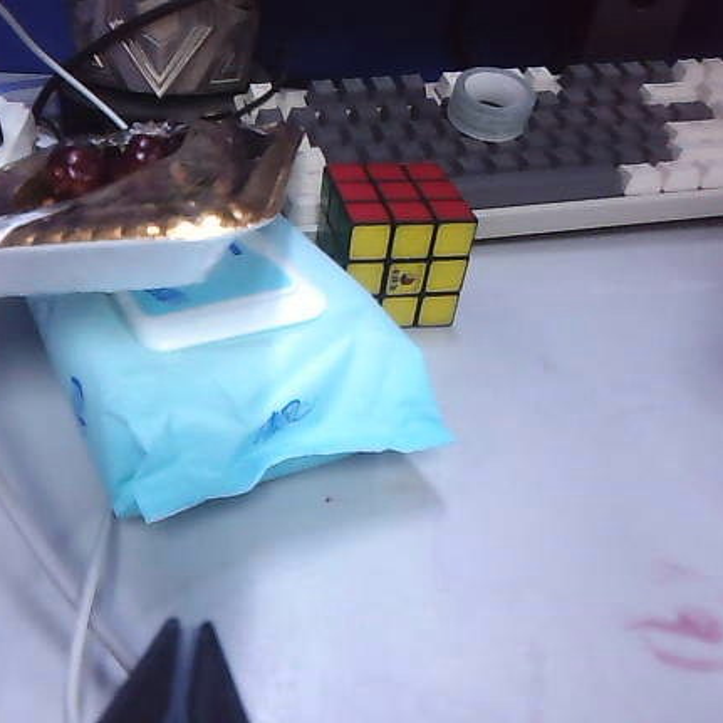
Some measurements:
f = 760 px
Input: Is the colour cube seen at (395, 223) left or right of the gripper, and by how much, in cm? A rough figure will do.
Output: 6 centimeters to the right
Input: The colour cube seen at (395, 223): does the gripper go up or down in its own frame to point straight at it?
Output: down
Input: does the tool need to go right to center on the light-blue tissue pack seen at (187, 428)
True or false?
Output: false
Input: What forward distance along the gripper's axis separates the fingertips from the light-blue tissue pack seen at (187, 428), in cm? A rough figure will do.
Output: approx. 13 centimeters
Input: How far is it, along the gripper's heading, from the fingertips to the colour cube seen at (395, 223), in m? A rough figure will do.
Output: approx. 0.23 meters
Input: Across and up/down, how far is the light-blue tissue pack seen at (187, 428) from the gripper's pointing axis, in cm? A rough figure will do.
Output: 2 centimeters to the left, 7 centimeters down
